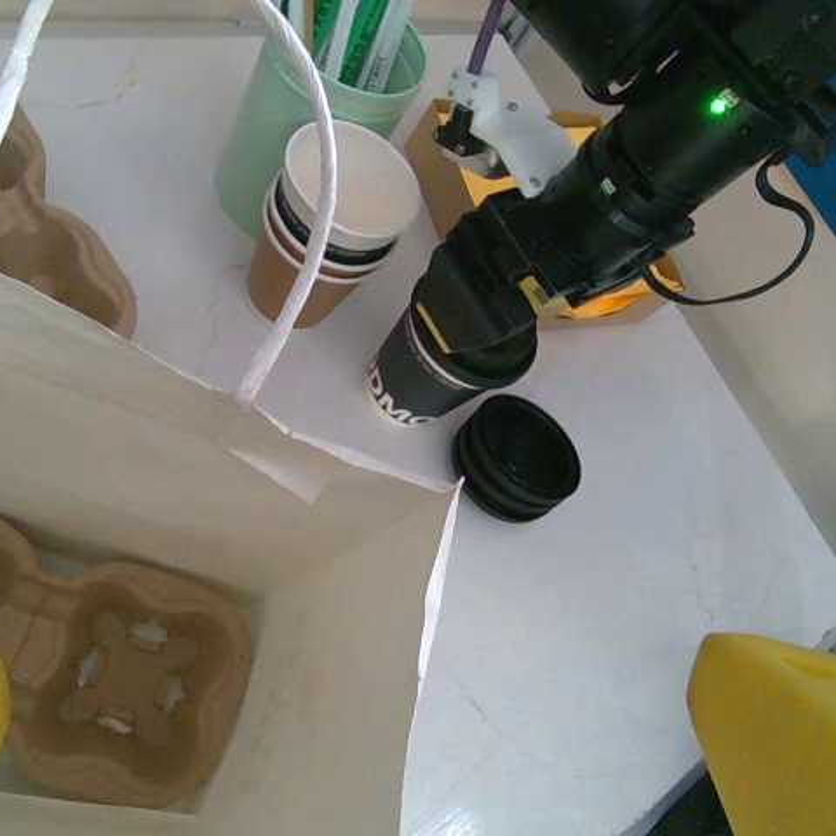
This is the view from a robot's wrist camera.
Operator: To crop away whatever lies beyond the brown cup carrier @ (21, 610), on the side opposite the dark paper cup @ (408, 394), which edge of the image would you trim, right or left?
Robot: left
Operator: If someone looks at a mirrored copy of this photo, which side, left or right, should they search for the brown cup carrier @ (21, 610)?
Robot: right
